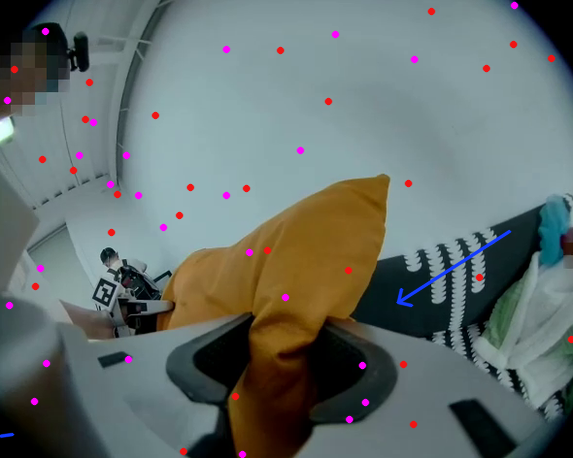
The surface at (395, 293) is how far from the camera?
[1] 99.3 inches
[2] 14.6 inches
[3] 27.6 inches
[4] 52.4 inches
2
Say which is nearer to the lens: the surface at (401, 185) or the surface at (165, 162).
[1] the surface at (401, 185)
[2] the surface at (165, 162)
1
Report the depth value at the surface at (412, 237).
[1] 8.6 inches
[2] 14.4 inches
2
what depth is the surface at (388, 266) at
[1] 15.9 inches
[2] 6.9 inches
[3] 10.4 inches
1
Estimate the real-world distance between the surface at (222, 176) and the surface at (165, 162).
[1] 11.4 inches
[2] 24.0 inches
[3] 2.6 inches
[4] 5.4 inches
2
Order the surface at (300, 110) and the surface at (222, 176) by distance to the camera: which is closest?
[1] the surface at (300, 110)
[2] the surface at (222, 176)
1
